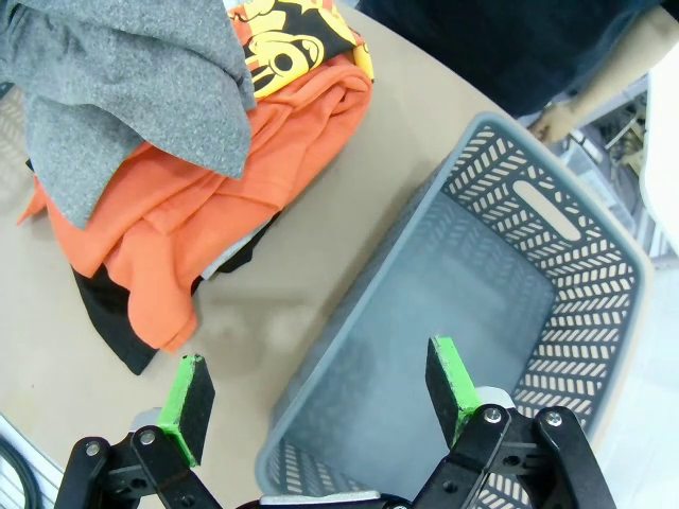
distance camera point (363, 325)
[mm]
approx. 340 mm
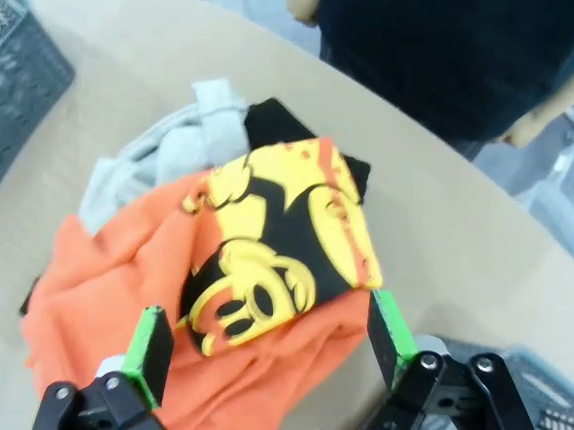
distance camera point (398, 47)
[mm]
approx. 362 mm
